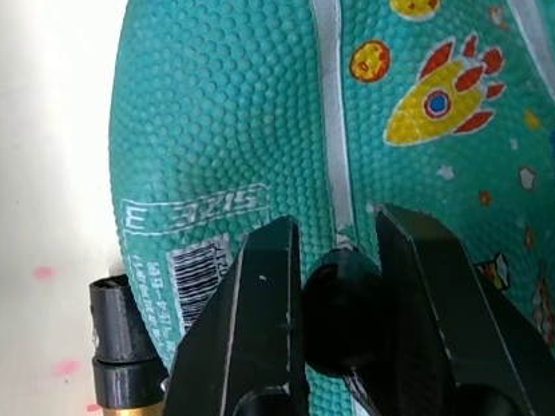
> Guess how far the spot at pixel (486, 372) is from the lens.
6.1cm
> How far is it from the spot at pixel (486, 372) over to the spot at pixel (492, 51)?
6.0cm
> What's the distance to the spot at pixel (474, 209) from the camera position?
10.9cm
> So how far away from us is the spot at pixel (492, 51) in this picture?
9.4cm
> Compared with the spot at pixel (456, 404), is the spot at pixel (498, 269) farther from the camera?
yes
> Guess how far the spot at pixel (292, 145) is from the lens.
11.8cm
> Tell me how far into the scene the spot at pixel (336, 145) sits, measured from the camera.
12.0cm
